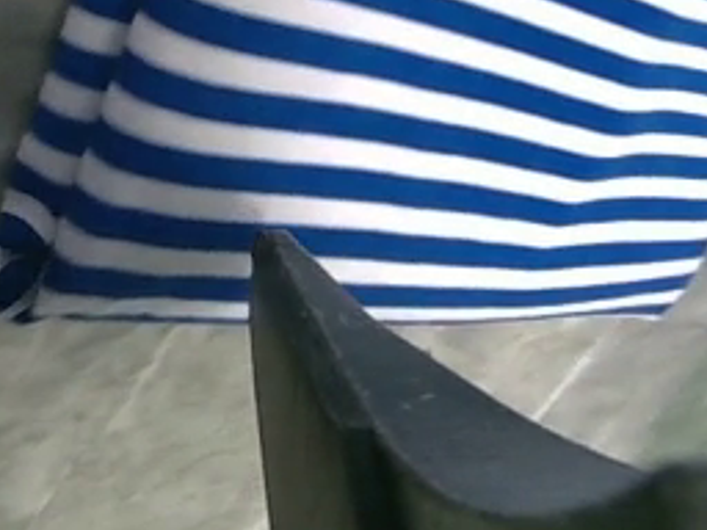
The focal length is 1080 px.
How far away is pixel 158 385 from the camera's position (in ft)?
0.662

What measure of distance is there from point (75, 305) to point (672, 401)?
0.280 metres

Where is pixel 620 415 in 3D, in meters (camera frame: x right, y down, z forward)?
(0.081, 0.046, 0.366)

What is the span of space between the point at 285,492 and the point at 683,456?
1.149ft

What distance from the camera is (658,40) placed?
21.0 cm

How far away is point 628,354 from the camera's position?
342mm

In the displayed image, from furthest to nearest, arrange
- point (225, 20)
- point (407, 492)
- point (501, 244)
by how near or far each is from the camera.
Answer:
point (501, 244) > point (225, 20) > point (407, 492)

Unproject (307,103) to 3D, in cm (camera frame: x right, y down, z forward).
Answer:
(-0.7, -2.3, 15.7)

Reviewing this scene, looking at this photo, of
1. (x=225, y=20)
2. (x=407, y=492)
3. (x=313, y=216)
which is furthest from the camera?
(x=313, y=216)

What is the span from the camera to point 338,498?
77 millimetres

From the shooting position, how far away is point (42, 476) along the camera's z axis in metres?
0.195

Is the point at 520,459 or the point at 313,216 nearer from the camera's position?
the point at 520,459

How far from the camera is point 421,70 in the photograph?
16.9 cm

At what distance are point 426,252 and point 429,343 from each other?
0.067 meters

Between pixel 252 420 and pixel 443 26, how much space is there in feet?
0.325

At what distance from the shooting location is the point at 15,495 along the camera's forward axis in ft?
0.634

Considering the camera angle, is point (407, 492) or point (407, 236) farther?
point (407, 236)

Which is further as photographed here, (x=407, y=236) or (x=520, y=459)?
(x=407, y=236)

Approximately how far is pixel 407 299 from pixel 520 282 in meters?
0.032

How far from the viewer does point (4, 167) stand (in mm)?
148

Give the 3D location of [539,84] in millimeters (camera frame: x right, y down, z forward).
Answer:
(31, -31, 191)

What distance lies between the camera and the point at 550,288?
23.0cm

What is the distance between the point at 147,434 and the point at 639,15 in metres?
0.119
